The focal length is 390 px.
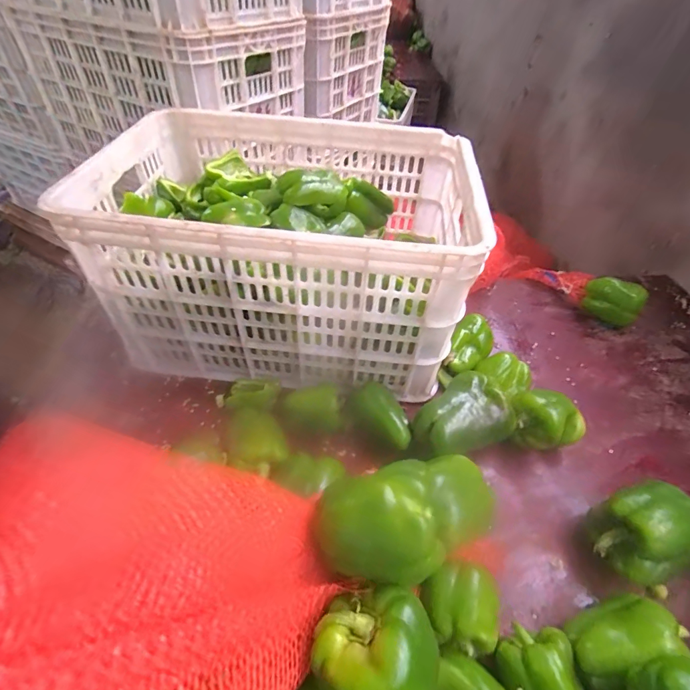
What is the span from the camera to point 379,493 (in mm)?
319

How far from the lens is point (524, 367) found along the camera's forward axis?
63.0 centimetres

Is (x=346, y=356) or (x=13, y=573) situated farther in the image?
(x=346, y=356)

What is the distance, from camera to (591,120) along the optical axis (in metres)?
1.39

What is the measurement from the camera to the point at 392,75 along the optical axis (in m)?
1.96

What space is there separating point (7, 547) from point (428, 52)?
280.0 cm

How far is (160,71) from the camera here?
0.66 metres

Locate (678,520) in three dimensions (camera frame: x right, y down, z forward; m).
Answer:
(0.366, 0.193, 0.432)

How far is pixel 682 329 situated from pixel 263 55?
0.95 metres

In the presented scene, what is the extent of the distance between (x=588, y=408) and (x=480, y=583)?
37.2cm

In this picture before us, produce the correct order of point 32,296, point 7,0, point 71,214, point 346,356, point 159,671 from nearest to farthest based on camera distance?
point 159,671, point 71,214, point 346,356, point 7,0, point 32,296

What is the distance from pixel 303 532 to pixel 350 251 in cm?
27.9

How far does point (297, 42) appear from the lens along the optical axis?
0.80 m

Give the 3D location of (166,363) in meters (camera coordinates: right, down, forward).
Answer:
(-0.286, 0.029, 0.629)

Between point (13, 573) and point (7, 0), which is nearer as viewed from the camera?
point (13, 573)

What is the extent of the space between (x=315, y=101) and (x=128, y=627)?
104.3 centimetres

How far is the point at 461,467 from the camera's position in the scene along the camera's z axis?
1.583 ft

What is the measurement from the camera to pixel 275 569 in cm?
29.7

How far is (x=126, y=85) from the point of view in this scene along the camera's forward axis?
0.71 metres

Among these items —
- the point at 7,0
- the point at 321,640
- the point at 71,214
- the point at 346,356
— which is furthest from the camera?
the point at 7,0

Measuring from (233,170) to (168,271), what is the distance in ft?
0.82

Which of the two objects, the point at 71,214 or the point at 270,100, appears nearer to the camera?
the point at 71,214

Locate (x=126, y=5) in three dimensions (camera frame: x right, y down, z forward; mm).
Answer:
(-344, -534, 619)
